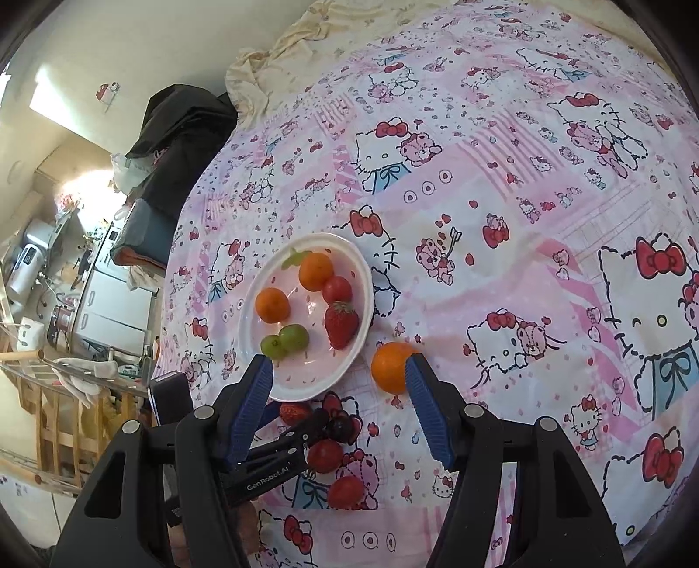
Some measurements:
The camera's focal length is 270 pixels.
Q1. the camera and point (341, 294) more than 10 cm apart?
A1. Yes

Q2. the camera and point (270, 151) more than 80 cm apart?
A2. No

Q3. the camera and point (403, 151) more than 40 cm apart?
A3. No

